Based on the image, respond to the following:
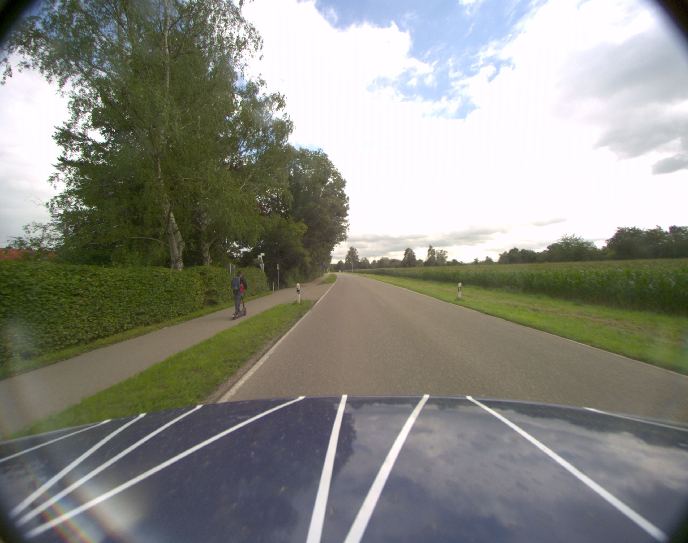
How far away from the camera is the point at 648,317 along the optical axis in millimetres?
8256

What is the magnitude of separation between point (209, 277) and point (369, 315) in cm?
947

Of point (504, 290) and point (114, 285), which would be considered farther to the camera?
point (504, 290)

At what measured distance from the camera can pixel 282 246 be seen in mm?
26603

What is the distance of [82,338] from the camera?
6.62 metres

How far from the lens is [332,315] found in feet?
30.5

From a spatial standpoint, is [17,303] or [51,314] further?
[51,314]

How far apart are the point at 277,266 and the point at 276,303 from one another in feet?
49.0

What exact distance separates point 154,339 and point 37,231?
987 centimetres

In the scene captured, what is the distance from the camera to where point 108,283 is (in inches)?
299

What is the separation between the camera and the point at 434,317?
321 inches

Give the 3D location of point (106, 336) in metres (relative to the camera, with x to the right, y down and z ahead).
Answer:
(-7.81, 2.02, 7.89)

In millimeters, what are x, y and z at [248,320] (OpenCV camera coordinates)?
(-4105, 1945, 10194)

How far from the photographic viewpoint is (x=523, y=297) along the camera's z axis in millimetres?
14180

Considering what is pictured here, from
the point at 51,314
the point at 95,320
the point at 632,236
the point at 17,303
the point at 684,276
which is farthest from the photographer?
the point at 632,236

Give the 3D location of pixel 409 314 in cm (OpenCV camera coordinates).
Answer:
(233, 146, 878)

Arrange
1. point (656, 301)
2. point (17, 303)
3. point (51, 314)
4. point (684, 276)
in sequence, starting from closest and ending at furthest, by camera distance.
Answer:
point (17, 303) → point (51, 314) → point (684, 276) → point (656, 301)

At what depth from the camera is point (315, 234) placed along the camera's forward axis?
3681 centimetres

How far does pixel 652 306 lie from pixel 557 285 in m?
4.33

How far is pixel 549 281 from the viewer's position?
14.4 m

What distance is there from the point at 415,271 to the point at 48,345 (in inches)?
1572

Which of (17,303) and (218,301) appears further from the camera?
(218,301)

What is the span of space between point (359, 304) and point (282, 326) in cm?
490
